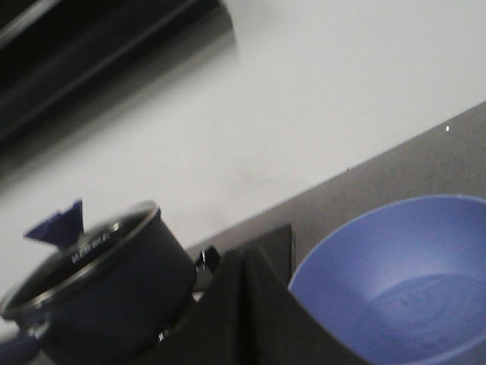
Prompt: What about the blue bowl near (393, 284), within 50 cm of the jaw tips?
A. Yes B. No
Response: A. Yes

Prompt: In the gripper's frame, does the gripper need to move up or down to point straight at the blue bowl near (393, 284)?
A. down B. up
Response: A. down

